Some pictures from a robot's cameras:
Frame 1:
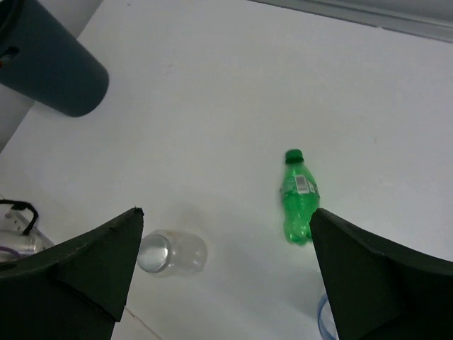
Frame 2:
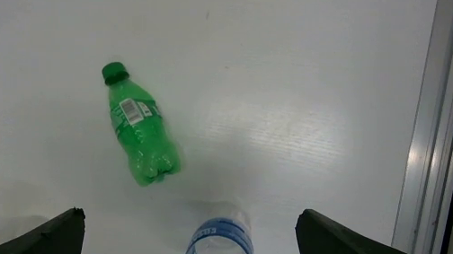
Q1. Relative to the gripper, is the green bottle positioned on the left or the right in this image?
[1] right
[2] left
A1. 2

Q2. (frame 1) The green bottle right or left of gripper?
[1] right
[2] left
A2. 1

